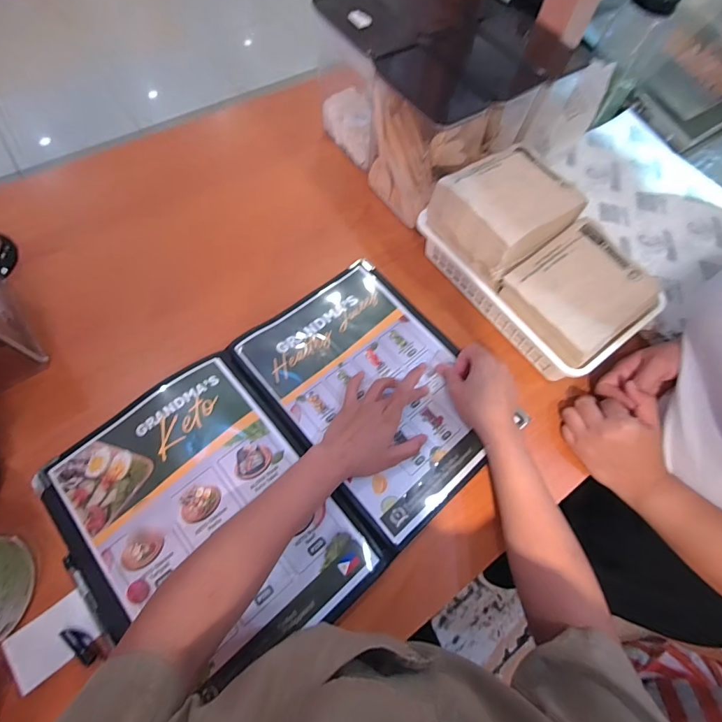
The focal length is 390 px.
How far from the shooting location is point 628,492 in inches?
17.38

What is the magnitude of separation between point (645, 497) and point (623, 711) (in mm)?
236

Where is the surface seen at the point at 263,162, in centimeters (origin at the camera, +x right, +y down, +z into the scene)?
(-16.7, -33.8, 67.2)

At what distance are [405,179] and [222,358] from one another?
0.358 m

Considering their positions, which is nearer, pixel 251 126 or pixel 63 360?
pixel 63 360

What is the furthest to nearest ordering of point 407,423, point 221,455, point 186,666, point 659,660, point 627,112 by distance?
point 659,660, point 627,112, point 407,423, point 221,455, point 186,666

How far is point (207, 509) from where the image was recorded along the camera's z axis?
412mm

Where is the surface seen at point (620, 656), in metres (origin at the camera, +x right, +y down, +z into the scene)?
(0.199, 0.227, 0.300)

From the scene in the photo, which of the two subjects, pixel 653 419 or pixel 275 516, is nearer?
pixel 275 516

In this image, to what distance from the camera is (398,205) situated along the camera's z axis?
60.6 cm

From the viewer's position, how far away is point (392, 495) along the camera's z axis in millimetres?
435

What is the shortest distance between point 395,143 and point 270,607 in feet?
1.883

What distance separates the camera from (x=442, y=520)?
0.435 metres

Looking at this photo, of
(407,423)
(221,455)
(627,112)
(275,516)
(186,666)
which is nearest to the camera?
(186,666)

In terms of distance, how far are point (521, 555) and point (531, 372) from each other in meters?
0.239

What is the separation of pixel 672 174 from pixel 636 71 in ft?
0.580

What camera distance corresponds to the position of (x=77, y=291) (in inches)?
20.74

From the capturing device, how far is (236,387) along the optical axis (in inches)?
18.47

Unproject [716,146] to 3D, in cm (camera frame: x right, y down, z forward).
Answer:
(73.2, -44.2, 80.8)

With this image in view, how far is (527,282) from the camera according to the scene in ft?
1.548

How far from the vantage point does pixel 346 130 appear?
2.072 feet

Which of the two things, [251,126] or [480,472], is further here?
[251,126]

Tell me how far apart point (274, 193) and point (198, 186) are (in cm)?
12.5
